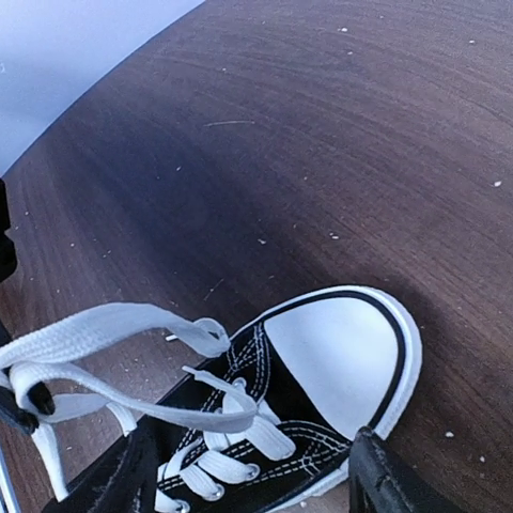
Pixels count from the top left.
(1) Which side would I find the shoe seen at (x=326, y=366) on relative to my fingers, left or right?
Solution: right
(2) distance from camera to the shoe seen at (x=326, y=366) (mm)? Number only.
Solution: 139
